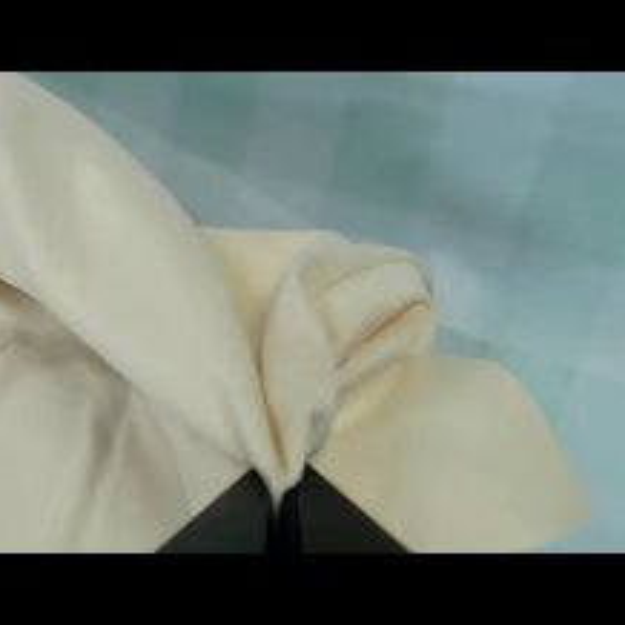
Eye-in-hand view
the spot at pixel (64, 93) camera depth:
0.320 m.
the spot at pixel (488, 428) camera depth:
0.256 m.
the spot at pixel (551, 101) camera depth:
0.255 m.
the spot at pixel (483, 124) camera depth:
0.263 m.
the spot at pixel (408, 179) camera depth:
0.273 m.
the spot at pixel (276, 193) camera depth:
0.292 m.
